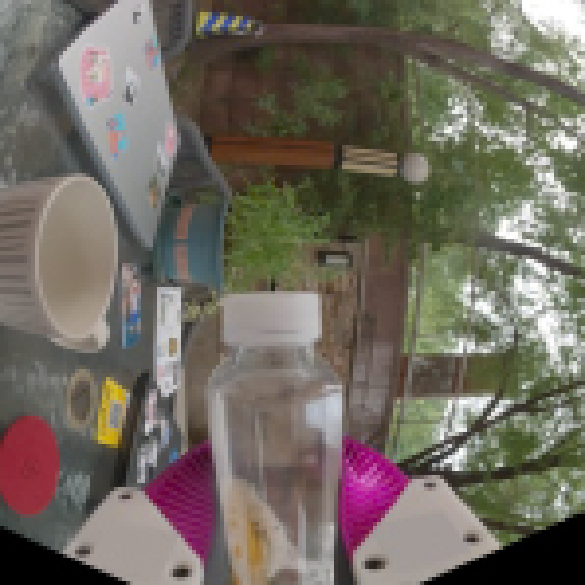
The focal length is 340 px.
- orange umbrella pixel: not visible
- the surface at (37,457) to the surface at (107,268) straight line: 0.6 feet
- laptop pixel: (119,84)
